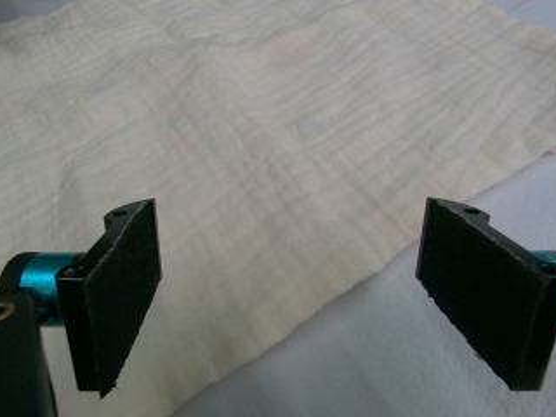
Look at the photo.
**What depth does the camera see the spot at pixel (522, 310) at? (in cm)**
7.0 cm or so.

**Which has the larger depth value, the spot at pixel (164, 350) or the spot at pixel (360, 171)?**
I think the spot at pixel (360, 171).

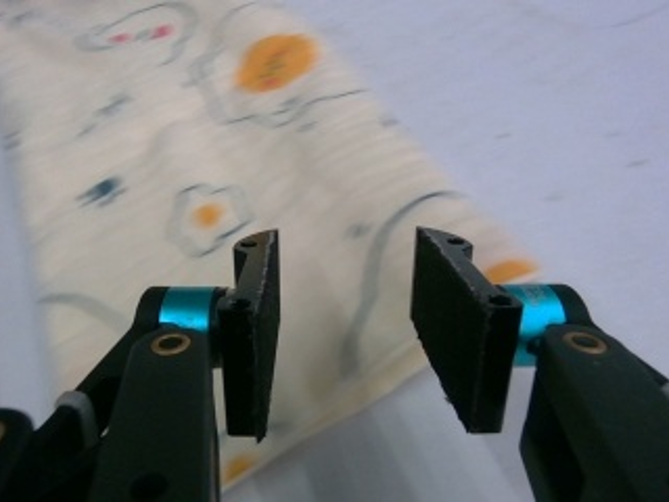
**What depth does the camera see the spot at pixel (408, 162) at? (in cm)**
16.9 cm or so.

